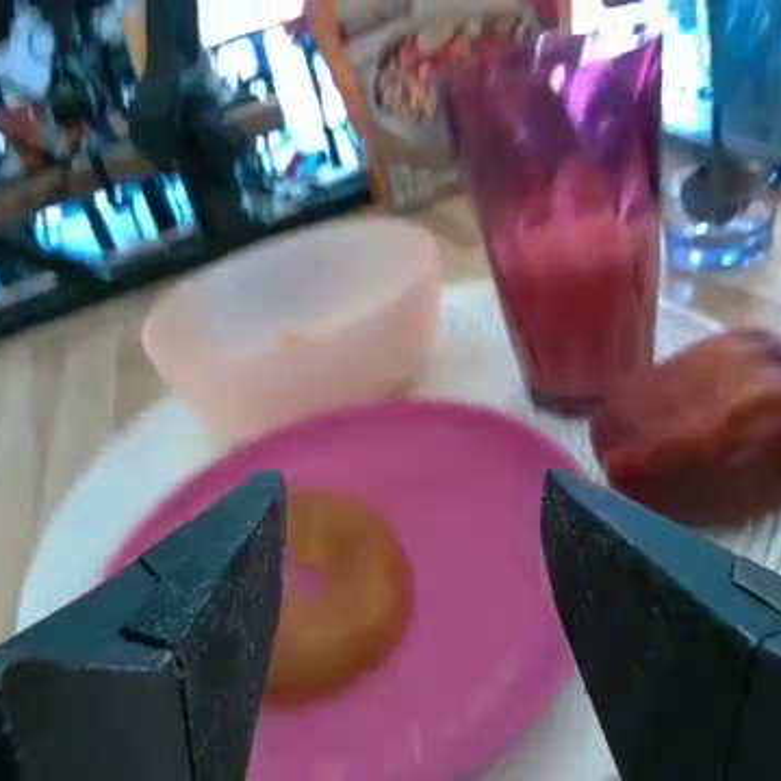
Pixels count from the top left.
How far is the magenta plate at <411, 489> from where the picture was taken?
~0.310 m
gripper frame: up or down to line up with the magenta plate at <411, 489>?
down
